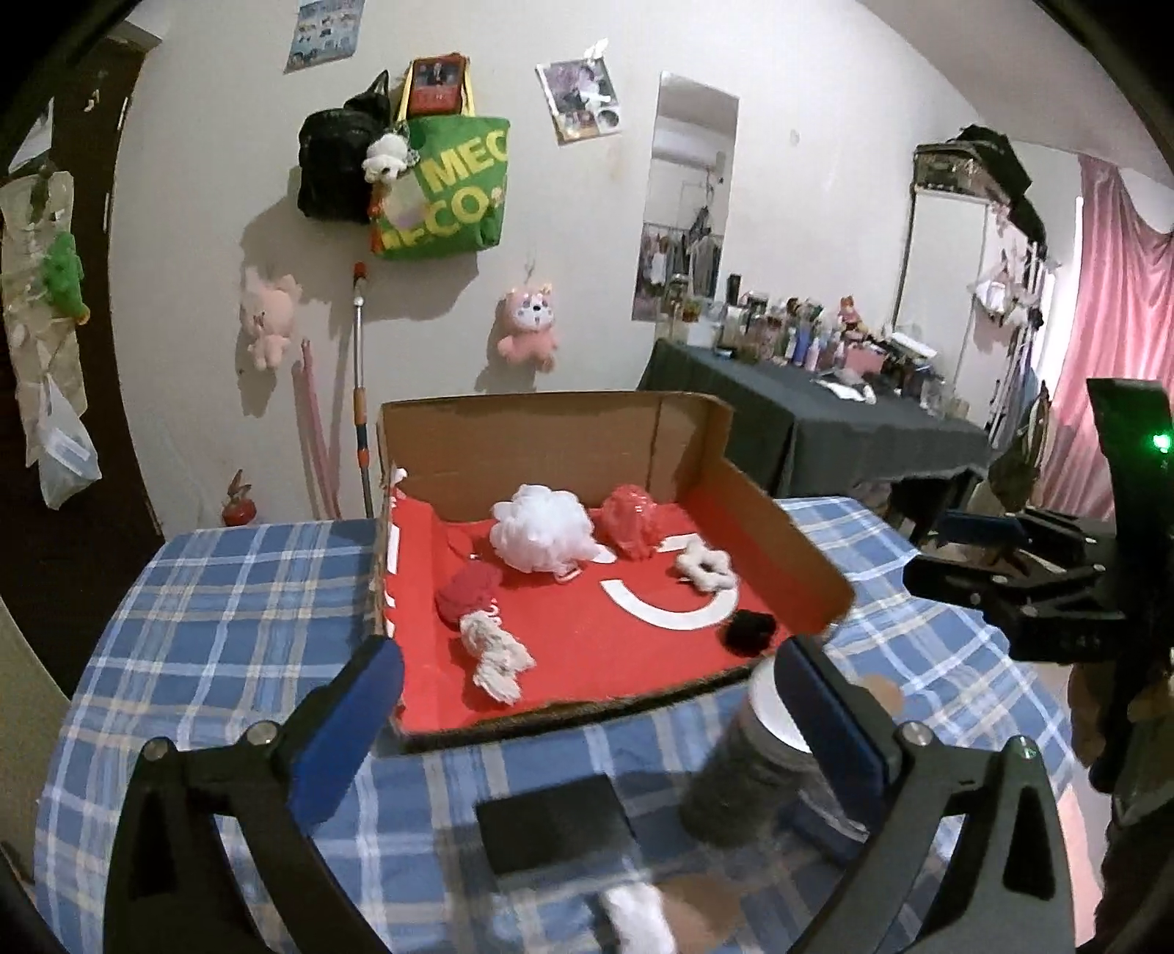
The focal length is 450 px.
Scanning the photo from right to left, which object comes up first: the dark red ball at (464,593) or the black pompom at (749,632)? The black pompom
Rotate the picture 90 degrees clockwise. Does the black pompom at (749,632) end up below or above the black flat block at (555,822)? Below
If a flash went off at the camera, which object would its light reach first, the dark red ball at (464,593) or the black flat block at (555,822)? The black flat block
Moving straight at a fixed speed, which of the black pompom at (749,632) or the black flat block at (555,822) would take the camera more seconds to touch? The black pompom
